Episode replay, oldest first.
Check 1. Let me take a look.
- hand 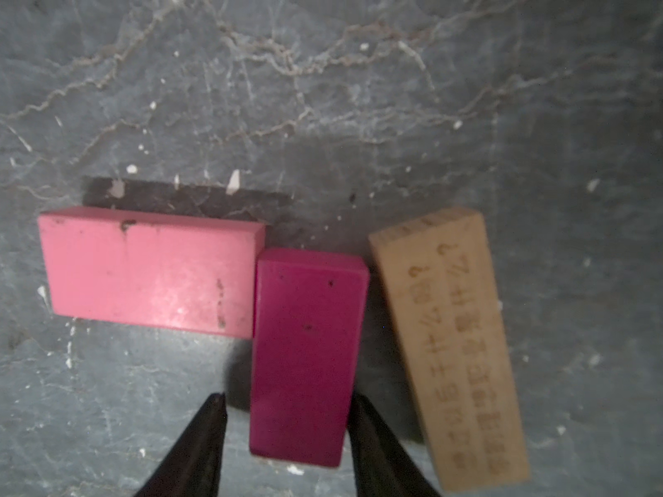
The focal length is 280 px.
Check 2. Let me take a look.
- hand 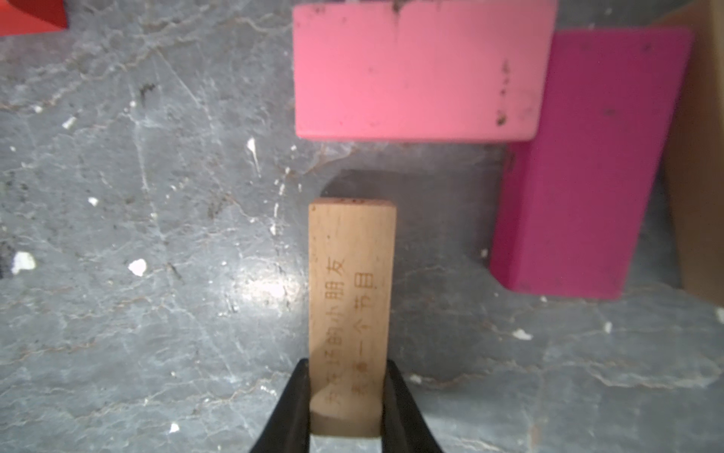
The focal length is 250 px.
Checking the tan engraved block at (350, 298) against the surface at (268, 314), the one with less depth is the tan engraved block at (350, 298).
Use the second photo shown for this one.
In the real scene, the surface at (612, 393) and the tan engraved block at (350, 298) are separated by 10.0 cm, point to point.
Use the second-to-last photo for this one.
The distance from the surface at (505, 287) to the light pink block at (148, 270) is 10.2 cm.
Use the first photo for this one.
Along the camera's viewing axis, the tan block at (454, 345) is 7.8 cm out.
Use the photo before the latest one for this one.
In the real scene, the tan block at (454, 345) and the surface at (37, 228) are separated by 13.2 cm, point to point.
